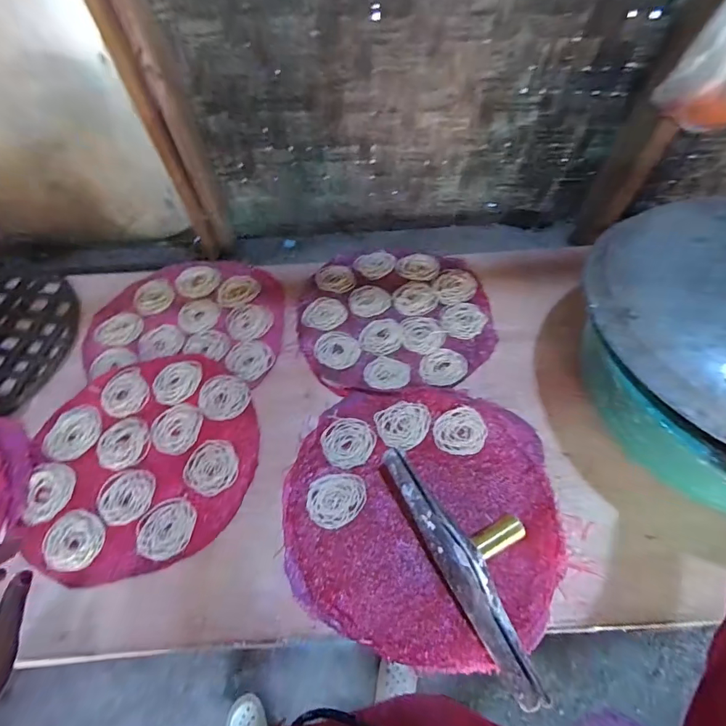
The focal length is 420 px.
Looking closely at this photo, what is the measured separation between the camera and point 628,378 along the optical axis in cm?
47.6

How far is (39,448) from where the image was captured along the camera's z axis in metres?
0.670

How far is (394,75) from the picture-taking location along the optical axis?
748 mm

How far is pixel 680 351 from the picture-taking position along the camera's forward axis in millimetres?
449

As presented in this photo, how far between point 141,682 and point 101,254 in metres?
1.288

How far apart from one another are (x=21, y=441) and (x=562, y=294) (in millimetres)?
942

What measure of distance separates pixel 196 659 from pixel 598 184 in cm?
171.9

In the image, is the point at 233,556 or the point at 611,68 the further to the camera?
the point at 611,68

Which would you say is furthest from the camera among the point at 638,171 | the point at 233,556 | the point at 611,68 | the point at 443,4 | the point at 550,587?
the point at 638,171

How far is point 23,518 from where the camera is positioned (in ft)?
1.989

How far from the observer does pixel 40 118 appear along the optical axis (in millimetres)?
810

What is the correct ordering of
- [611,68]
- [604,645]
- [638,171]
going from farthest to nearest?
[604,645] → [638,171] → [611,68]

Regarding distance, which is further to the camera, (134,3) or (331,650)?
(331,650)

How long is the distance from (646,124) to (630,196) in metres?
0.135

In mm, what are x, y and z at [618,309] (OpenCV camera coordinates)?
(304, -64, 499)

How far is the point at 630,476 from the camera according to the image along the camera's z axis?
0.605 meters

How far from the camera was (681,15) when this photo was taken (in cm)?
66.8

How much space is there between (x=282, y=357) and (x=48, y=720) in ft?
4.744

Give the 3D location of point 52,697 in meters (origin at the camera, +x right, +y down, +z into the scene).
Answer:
(-0.945, 1.018, 1.275)

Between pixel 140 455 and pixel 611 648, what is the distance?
4.580 feet

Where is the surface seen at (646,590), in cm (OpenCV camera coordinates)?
(37.1, 29.8, 54.9)

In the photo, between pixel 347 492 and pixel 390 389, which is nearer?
pixel 347 492

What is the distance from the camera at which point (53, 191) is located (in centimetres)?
87.5
